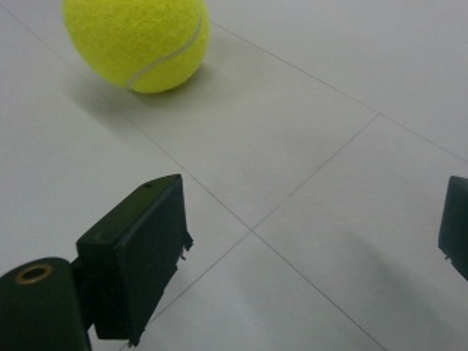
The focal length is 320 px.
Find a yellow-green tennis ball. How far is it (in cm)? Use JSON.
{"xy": [140, 39], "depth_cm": 13.8}
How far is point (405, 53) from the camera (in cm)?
20.1
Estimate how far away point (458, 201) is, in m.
0.09
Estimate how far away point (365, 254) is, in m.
0.12
